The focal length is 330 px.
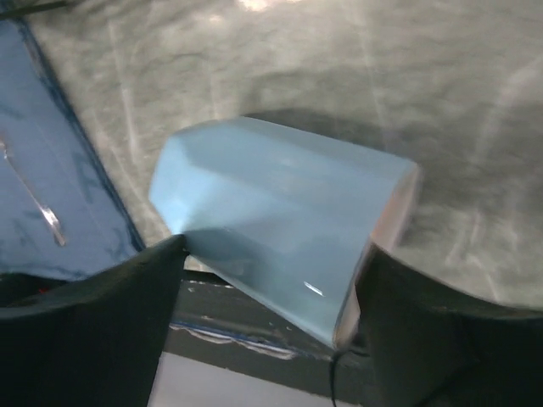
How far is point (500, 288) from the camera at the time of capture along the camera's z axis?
17.3 cm

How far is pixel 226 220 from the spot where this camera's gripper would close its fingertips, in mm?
29

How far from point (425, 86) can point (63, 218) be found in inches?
14.42

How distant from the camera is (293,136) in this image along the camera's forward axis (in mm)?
142

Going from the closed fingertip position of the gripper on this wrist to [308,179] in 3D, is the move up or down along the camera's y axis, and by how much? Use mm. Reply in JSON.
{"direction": "up", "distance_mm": 26}

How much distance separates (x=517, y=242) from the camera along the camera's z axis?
0.158 m

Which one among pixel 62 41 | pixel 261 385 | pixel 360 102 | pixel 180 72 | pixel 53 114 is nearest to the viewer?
pixel 360 102

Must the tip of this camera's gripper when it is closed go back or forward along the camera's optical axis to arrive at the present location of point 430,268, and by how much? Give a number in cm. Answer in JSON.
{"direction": "forward", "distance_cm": 3.7}

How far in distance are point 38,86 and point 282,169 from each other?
9.54 inches

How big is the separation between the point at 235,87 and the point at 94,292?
13.8 cm

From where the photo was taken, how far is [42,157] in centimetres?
31.0

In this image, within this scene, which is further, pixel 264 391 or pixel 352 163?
pixel 264 391

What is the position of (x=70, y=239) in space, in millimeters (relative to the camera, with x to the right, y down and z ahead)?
(-232, 43, 370)

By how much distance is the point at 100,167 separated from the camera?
0.280m

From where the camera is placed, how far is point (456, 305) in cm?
7.2

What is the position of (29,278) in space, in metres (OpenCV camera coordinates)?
(-0.357, 0.111, 0.474)

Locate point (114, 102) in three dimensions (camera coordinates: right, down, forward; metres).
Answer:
(-0.118, -0.071, 0.238)

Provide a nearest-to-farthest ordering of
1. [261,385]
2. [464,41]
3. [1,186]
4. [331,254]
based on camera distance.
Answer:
[331,254] < [464,41] < [261,385] < [1,186]

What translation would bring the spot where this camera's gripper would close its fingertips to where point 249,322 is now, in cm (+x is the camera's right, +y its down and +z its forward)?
(-1.9, 8.6, 13.9)

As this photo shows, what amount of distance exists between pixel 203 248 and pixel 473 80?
0.130 m

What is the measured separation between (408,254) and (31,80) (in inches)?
11.83

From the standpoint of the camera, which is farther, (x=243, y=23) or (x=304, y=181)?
(x=243, y=23)

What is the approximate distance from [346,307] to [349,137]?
94 millimetres

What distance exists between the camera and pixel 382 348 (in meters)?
0.086

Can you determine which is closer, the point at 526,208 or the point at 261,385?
the point at 526,208

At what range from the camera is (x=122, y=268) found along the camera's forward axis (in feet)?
0.333

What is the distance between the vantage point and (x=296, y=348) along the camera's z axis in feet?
0.897
